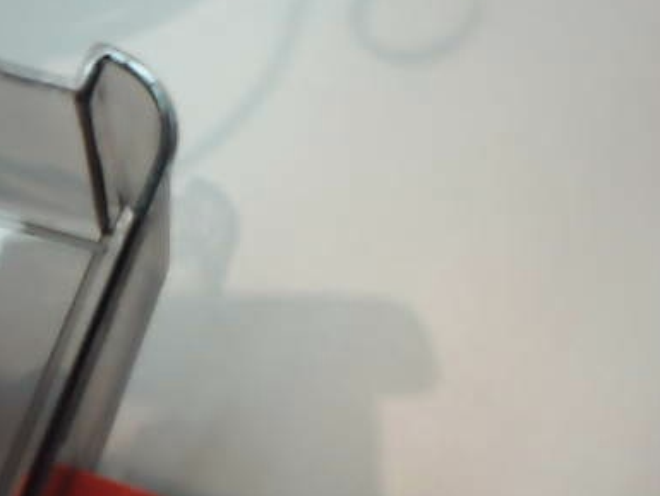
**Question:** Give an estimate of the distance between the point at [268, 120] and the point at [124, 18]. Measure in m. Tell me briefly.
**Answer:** Close to 0.060 meters.

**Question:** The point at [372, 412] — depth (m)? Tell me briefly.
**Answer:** I'd say 0.198 meters.

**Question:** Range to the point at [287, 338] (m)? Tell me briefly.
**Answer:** Its depth is about 0.205 meters.

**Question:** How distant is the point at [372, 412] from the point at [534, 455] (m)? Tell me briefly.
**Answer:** Best guess: 0.042 meters.

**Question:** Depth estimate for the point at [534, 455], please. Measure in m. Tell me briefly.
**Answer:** 0.198 meters from the camera.

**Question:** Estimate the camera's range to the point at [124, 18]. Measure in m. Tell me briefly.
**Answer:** Maybe 0.252 meters.

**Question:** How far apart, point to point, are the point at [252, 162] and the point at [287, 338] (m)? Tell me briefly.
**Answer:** Looks like 0.057 meters.

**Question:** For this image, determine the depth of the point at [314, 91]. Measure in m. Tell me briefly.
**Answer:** Somewhere near 0.248 meters.

